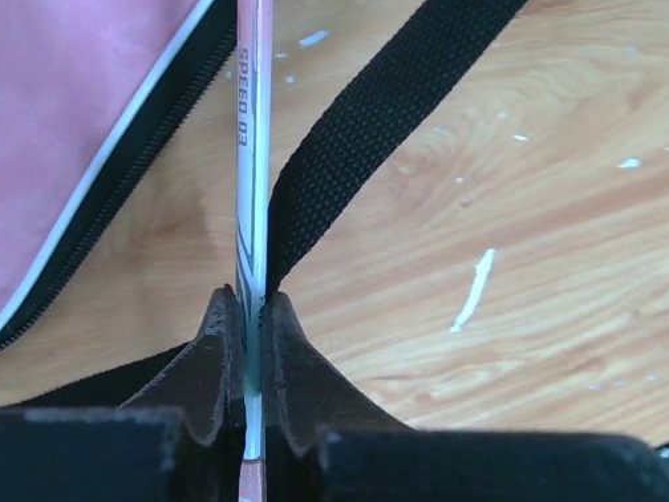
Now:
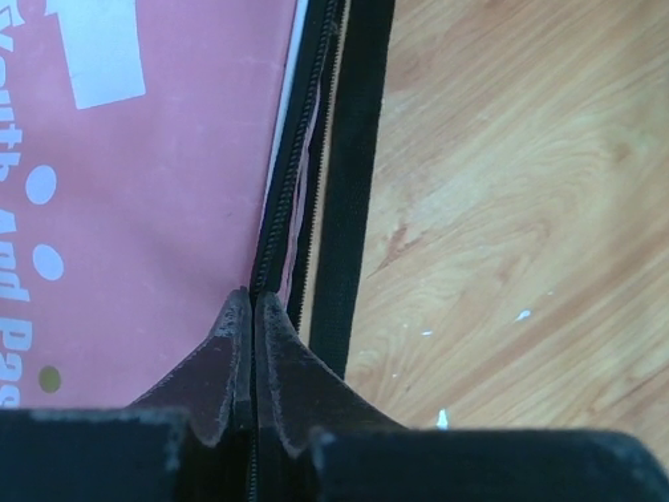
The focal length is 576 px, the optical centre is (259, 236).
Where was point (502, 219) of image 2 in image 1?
[668, 22]
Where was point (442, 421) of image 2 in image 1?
[483, 265]
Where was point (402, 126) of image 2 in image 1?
out of view
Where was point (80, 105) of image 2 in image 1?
out of view
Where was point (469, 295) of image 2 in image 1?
[587, 108]
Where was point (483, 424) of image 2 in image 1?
[526, 286]
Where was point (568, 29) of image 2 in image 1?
out of view
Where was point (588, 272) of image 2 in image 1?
out of view
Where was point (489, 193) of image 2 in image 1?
out of view
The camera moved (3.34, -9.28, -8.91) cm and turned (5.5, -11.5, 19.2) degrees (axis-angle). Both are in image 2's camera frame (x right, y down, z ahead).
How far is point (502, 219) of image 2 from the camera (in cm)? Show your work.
Match in image 1: (668, 22)
Lens distortion: small
With the camera's turn undone = (668, 22) rotated by (-5.5, 11.5, -19.2) degrees = (742, -103)
Shift in y = -103 - 219 = -322 px
Pixels from centre = -103 - 236 = -339 px
Depth = (focal length × move down - pixels from centre × move ahead) / shift = (576 × (-9.28) - (-339) × (-8.91)) / (-322) = (-5345.28 - 3020.49) / (-322) = -8365.77 / (-322) = 26.0 cm
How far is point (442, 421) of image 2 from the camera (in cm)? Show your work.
Match in image 1: (483, 265)
Lens distortion: small
With the camera's turn undone = (483, 265) rotated by (-5.5, 11.5, -19.2) degrees = (635, 221)
Shift in y = 221 - 421 = -200 px
Pixels from centre = 221 - 236 = -15 px
Depth = (focal length × move down - pixels from centre × move ahead) / shift = (576 × (-9.28) - (-15) × (-8.91)) / (-200) = (-5345.28 - 133.65) / (-200) = -5478.93 / (-200) = 27.4 cm
